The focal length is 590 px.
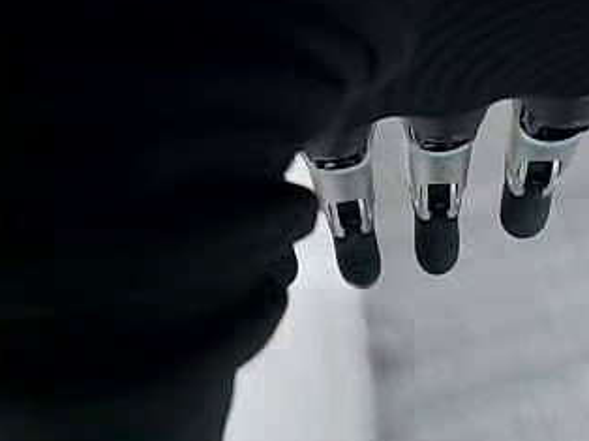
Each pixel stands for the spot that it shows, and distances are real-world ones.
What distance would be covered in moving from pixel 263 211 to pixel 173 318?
1.3cm

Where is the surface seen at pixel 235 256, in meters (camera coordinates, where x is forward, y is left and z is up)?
(0.058, 0.006, -0.004)

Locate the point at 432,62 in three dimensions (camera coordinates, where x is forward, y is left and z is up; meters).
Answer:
(0.076, -0.017, 0.019)

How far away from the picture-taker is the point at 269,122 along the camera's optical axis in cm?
5.9

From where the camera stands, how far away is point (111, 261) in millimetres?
54

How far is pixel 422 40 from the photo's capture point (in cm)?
7.3

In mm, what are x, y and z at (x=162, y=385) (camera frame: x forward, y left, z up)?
(58, 13, -16)

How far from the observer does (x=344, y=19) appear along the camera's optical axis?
5.8cm

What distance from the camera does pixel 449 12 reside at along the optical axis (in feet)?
0.23

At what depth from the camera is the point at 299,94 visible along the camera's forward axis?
0.06 m

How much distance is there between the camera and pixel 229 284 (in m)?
0.06

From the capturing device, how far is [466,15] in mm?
73

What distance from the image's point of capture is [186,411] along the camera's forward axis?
0.201ft
